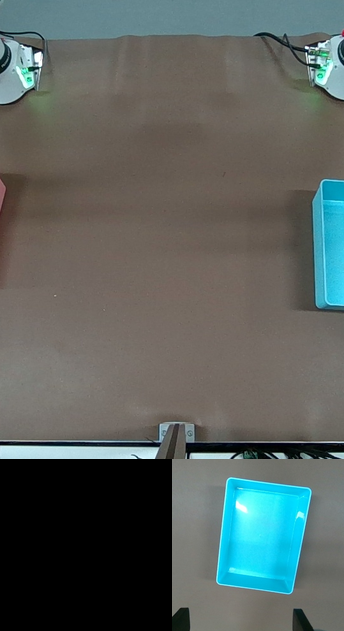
For this image, determine the depth of the blue container at (223,550). Answer in inches.
=> ~22.3 inches
In the gripper frame, how far must I translate up or down so I'm aligned with the blue container at (223,550), in inches?
=> Up: 1.3 inches
How far do the fingertips need to slide left or right to match up with the blue container at (223,550), in inches?
=> Left: 3.3 inches
